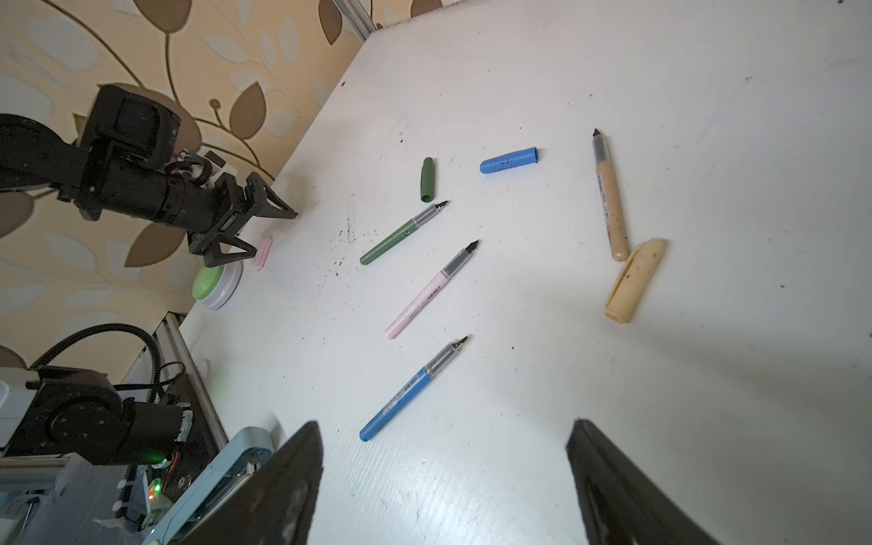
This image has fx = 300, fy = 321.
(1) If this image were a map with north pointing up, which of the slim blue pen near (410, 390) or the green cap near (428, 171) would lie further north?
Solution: The green cap.
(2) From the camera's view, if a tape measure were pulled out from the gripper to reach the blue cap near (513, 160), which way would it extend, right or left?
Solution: Right.
